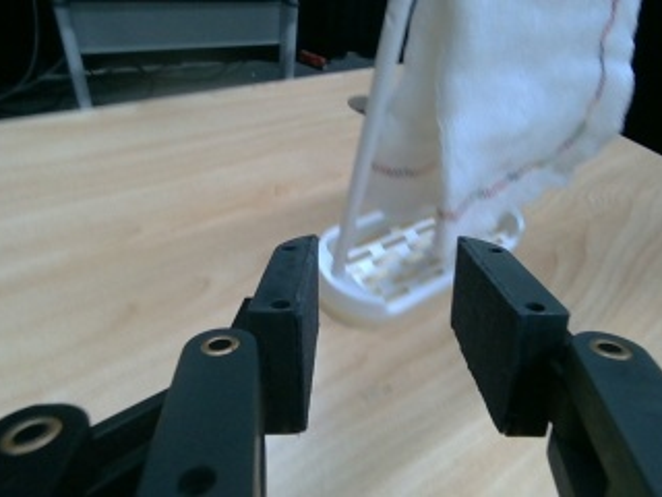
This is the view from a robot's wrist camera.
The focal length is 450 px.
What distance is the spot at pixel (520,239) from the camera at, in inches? The camera is separated from the spot at pixel (520,239) by 13.5 inches.
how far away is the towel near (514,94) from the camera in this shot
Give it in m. The z-distance from the camera to the towel near (514,94) is 0.193 meters.
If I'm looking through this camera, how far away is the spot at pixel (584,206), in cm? Along the camera's viewing axis, the spot at pixel (584,206) is 39.0 centimeters out.
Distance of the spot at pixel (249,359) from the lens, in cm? The spot at pixel (249,359) is at a depth of 6.5 centimeters.
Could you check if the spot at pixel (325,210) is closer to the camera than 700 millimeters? yep
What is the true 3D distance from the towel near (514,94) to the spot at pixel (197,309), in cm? The spot at pixel (197,309) lies at a distance from the towel near (514,94) of about 19.6 centimeters.
